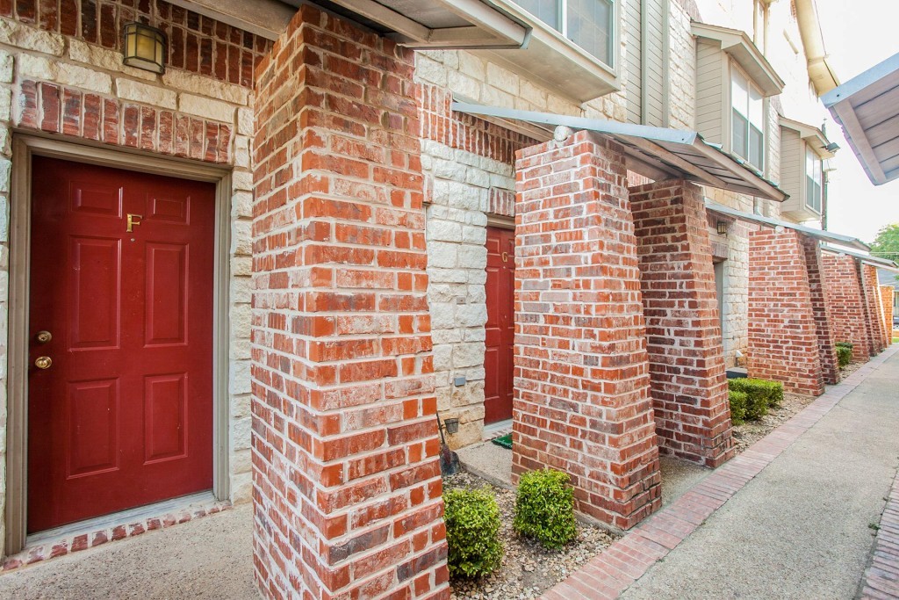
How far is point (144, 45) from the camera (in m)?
2.629
